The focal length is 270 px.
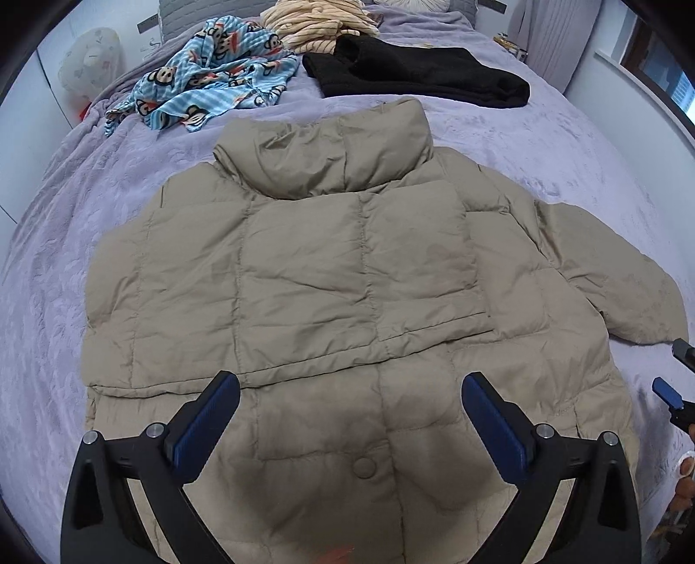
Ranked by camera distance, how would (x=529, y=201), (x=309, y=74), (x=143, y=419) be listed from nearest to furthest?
(x=143, y=419)
(x=529, y=201)
(x=309, y=74)

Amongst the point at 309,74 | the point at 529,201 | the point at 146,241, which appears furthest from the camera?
the point at 309,74

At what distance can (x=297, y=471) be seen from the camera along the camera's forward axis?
0.472ft

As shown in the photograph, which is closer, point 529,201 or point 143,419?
point 143,419

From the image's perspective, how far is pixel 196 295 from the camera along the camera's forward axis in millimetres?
180

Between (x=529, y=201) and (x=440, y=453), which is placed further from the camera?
(x=529, y=201)

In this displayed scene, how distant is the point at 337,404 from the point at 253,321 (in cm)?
8.0

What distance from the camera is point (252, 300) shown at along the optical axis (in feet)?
0.60

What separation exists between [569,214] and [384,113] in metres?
0.24

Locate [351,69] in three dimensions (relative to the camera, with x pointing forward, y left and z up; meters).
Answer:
(0.354, -0.002, 0.404)

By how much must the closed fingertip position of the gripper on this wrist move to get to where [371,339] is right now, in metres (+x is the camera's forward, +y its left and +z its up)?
(0.054, -0.015, 0.005)

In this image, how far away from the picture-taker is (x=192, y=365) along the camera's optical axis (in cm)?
16.2

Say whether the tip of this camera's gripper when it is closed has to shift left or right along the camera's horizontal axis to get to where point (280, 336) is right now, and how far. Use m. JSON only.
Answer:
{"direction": "left", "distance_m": 0.047}

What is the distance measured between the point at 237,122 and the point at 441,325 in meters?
0.30

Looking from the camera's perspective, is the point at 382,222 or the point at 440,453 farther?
the point at 382,222

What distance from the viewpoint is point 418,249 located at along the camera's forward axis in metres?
0.20

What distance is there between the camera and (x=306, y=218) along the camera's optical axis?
0.21 meters

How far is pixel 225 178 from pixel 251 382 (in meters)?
0.19

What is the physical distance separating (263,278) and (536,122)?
0.60 metres

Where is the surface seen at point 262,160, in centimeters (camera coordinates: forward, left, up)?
(22.1, 8.2, 12.7)

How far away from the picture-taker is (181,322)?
17.1 cm

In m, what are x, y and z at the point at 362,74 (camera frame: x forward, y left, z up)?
(0.354, -0.021, 0.388)

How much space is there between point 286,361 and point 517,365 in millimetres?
171

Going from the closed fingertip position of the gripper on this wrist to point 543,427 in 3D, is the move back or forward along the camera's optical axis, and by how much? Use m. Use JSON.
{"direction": "back", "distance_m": 0.068}

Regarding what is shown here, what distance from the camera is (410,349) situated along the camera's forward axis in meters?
0.18

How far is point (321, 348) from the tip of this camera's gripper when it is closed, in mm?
51

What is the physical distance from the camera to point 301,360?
0.573 feet
